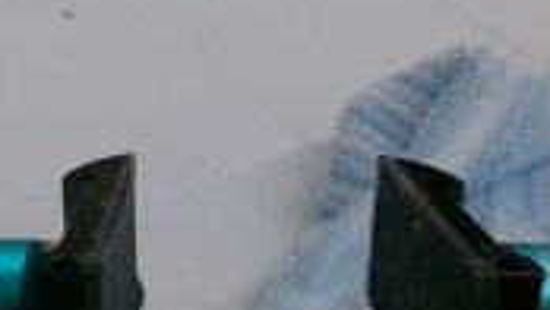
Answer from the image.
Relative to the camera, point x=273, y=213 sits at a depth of 8.8 inches.
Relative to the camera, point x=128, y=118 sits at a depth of 9.5 inches.
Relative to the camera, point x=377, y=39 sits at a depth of 12.9 inches.
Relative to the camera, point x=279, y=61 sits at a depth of 11.6 inches.
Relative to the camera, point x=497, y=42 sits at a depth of 13.9 inches.
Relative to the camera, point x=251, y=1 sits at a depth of 13.0 inches.
